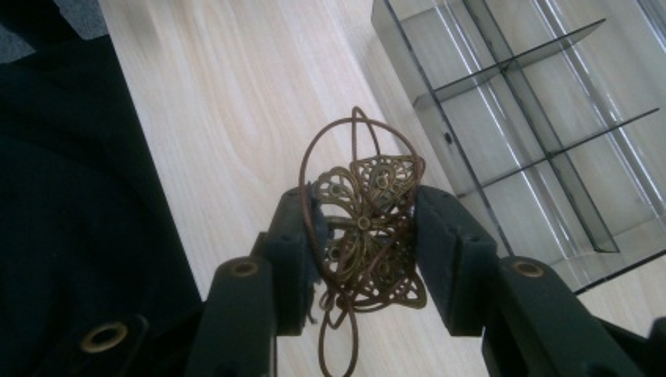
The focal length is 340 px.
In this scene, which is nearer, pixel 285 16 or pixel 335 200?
pixel 335 200

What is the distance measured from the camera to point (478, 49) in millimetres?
219

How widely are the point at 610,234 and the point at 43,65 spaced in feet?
1.468

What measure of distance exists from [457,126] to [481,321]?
0.161 meters

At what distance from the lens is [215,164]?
0.211 m

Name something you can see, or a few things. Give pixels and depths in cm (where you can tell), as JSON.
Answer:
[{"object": "pale wooden table", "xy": [237, 118], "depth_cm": 21.5}, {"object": "looped brown cord", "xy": [365, 228]}]

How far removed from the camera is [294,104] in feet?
0.708

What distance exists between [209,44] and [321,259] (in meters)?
0.187

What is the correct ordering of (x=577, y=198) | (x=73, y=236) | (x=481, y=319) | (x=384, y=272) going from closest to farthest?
(x=481, y=319) → (x=384, y=272) → (x=577, y=198) → (x=73, y=236)

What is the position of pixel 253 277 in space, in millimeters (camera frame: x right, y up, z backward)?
(-15, -17, -67)

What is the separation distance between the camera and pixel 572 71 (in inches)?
8.52

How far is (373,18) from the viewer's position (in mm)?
212

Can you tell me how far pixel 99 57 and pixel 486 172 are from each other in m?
0.319

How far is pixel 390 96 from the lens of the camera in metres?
0.216

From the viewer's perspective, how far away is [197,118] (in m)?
0.216

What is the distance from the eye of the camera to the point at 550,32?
220 millimetres

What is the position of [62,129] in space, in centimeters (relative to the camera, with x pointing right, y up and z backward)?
(-19.7, 4.3, -24.7)

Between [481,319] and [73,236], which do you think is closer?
[481,319]
